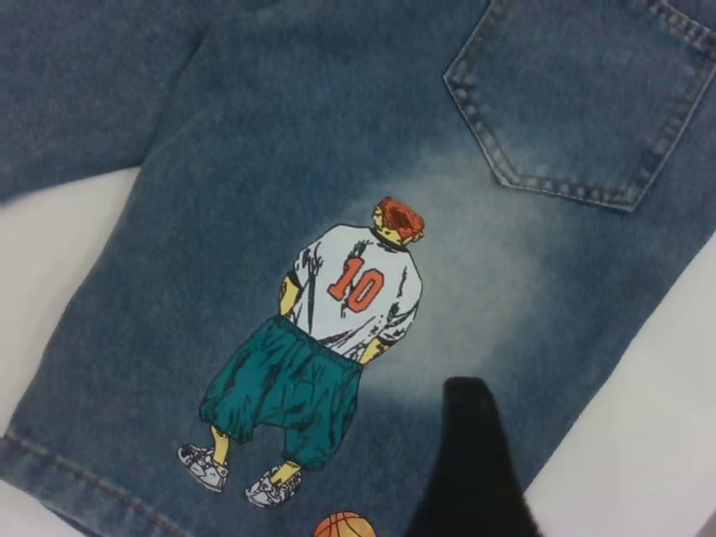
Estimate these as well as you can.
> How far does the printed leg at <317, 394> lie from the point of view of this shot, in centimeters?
about 31.2 cm
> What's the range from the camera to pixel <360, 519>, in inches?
about 12.0 in
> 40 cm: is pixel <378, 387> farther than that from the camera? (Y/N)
N
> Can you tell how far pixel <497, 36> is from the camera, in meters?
about 0.367 m
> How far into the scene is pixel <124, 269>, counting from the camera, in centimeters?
about 31.0 cm
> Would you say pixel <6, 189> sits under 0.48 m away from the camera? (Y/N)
Y
